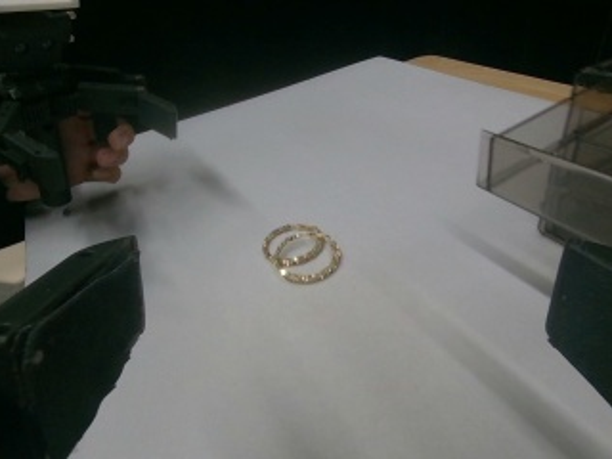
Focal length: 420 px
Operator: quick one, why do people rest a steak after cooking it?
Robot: So it keeps more of its juices
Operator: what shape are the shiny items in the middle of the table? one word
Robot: Round
Operator: I need to know if the drawer box at (603, 152) is closer than 15 cm to the camera. Yes or no?
Robot: No.
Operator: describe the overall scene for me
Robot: A white tabletop is seen between two dark gripper jaws, with a pair of sparkly gold hoops overlapping near the middle. A clear, smoky-tinted box-like container sits at the right edge, and a hand is partly visible behind dark equipment on the left. The background is mostly black.
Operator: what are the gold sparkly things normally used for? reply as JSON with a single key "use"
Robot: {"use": "worn as jewelry"}
